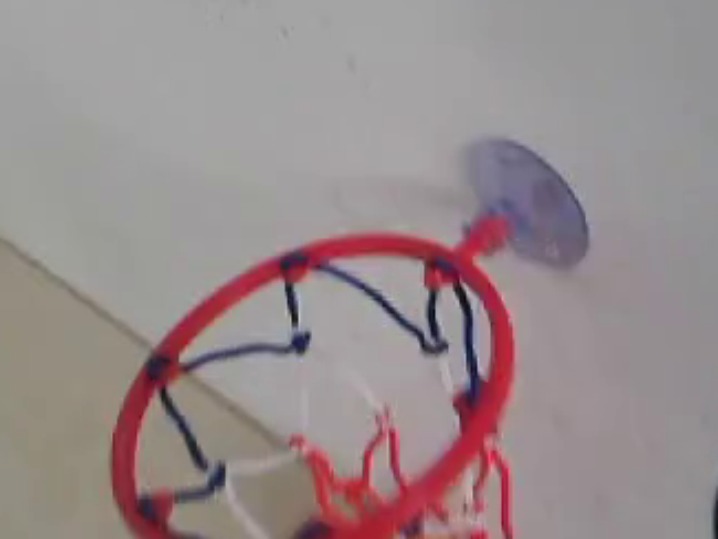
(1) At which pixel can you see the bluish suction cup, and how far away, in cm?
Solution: (529, 206), 28 cm
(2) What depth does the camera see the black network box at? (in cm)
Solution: Not in the image
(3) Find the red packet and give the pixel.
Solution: No red packet in this image
